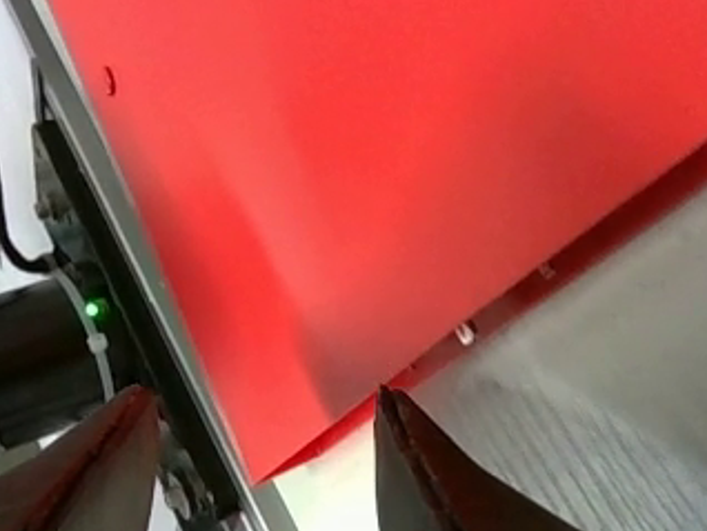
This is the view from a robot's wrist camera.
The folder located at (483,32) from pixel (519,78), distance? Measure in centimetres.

approx. 0.8 centimetres

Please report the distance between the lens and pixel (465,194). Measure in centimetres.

approx. 12.3 centimetres

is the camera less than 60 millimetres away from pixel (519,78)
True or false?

false

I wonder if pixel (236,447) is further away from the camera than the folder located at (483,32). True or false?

true

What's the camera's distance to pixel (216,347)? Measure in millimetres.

approx. 219 millimetres

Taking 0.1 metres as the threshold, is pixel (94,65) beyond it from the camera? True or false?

true

